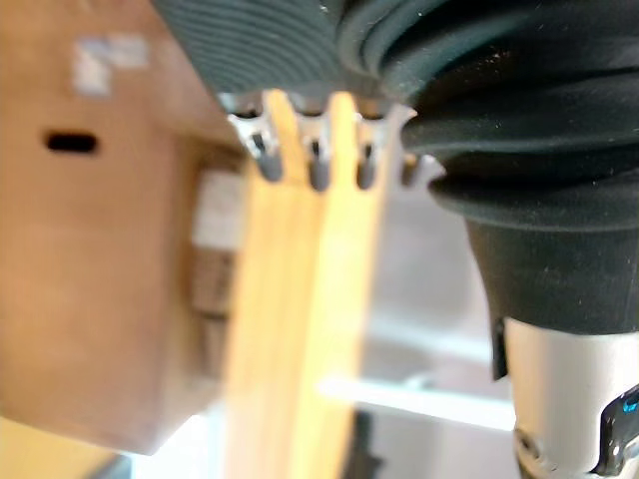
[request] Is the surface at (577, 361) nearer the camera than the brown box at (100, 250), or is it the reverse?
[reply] The surface at (577, 361).
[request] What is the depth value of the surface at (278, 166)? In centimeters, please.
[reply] 13 centimeters.
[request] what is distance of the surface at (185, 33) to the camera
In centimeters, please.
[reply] 7 centimeters.
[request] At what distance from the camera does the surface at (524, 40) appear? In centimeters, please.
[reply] 5 centimeters.
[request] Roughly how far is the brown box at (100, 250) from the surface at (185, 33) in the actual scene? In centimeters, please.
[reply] 40 centimeters.
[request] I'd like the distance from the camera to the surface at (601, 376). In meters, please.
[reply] 0.07 meters.
